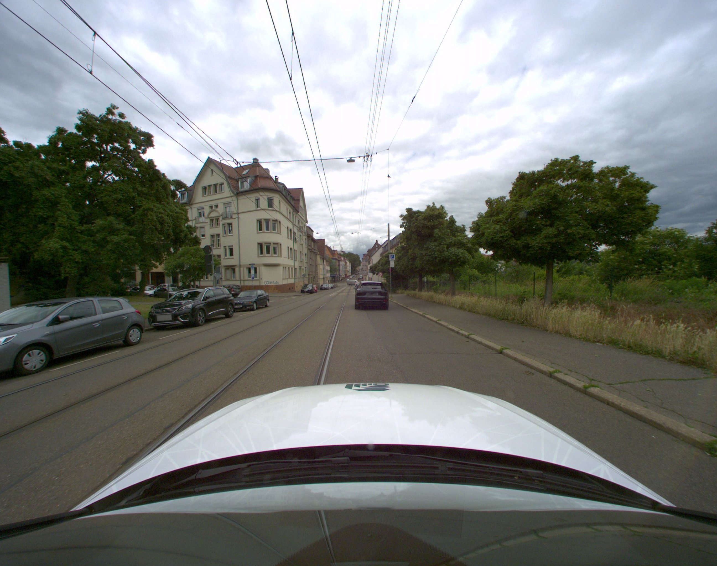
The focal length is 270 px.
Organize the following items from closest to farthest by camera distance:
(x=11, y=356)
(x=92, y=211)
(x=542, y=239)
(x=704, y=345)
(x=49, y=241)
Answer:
1. (x=704, y=345)
2. (x=11, y=356)
3. (x=542, y=239)
4. (x=49, y=241)
5. (x=92, y=211)

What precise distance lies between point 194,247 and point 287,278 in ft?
67.1

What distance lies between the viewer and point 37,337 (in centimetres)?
537

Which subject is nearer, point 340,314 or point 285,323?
point 285,323

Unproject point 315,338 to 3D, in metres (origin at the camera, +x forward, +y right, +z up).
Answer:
(7.39, -1.31, -1.55)

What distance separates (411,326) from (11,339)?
370 inches

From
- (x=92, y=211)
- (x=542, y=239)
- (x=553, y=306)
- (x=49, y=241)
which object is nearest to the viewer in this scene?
(x=542, y=239)

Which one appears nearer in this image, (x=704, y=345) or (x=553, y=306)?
(x=704, y=345)

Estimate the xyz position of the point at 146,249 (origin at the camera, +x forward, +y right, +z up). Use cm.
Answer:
(1239, -1002, 148)

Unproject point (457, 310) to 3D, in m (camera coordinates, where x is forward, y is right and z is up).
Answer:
(13.14, 4.58, -1.41)

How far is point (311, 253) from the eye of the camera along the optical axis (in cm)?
6840

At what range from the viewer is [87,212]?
12.7 m

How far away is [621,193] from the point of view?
717 centimetres

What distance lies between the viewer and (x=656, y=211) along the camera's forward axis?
7081 mm

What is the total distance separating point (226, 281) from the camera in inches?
1594

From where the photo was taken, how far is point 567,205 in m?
7.79

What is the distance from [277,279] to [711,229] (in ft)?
127

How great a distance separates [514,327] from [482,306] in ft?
11.1

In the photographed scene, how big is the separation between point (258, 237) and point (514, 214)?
1401 inches

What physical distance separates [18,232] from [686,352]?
19704 mm

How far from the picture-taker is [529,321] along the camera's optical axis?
27.9ft

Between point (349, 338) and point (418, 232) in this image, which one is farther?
point (418, 232)

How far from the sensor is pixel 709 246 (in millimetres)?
9994
